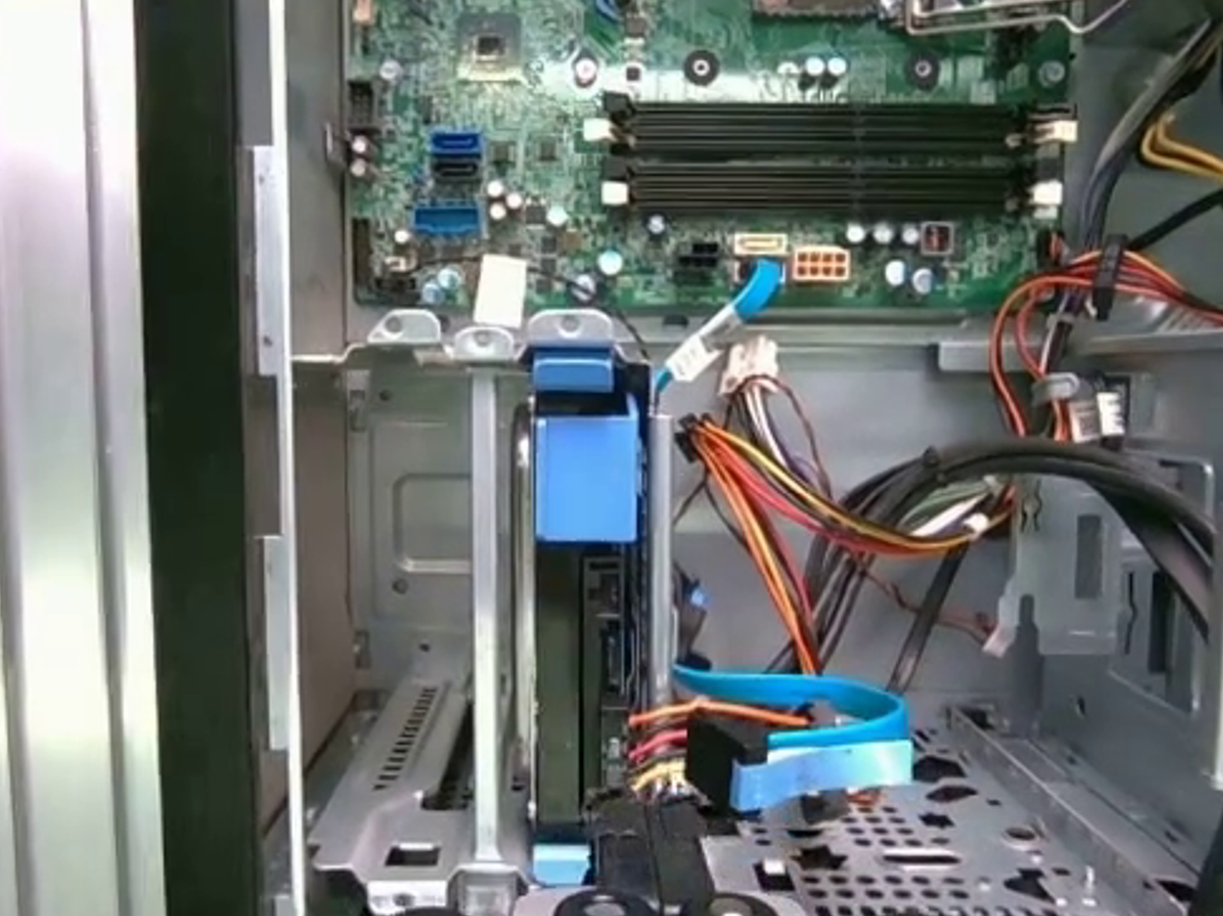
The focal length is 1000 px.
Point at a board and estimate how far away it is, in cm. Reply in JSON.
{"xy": [474, 39], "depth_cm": 34.1}
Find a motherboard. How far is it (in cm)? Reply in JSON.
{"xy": [642, 74], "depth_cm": 34.1}
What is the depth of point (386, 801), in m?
0.255
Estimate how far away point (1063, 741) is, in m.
0.345
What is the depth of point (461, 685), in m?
0.355
